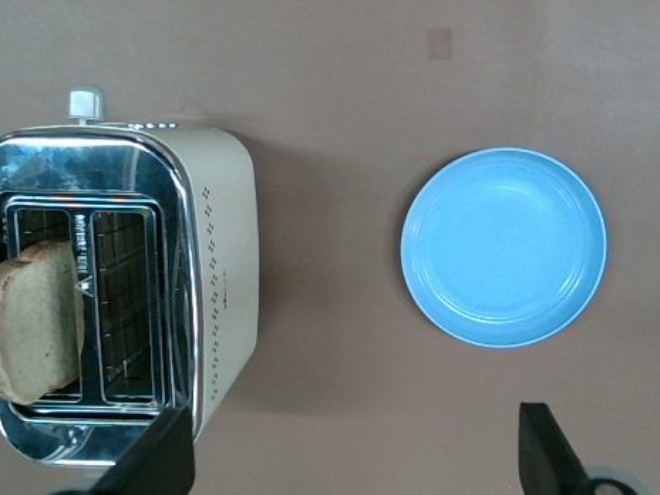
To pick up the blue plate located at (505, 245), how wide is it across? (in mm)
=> 197 millimeters
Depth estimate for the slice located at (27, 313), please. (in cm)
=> 36.1 centimeters
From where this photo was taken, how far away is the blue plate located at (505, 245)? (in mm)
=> 546 millimeters
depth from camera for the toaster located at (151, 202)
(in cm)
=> 36.6 centimeters
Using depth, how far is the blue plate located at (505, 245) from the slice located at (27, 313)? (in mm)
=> 399 millimeters
